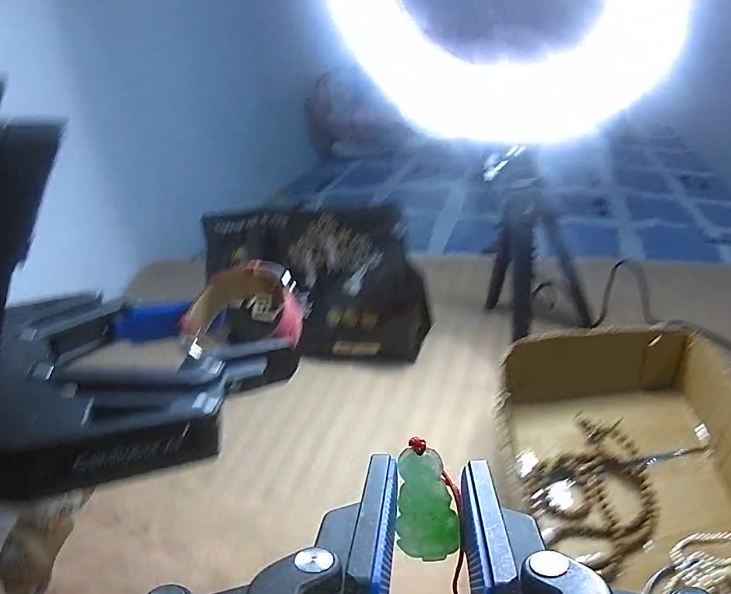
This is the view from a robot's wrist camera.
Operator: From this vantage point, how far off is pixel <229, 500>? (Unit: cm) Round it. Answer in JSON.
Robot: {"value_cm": 35}
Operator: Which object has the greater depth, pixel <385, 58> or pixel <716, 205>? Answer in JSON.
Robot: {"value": "pixel <716, 205>"}
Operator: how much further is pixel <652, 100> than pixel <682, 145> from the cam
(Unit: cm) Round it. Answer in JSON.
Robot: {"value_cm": 22}
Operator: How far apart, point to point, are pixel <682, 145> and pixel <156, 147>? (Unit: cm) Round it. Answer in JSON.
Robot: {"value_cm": 125}
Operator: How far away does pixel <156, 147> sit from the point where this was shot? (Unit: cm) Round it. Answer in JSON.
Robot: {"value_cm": 76}
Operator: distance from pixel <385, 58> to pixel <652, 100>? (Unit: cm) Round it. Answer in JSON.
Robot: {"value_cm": 136}
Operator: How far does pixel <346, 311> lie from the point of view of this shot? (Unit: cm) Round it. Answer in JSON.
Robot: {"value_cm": 46}
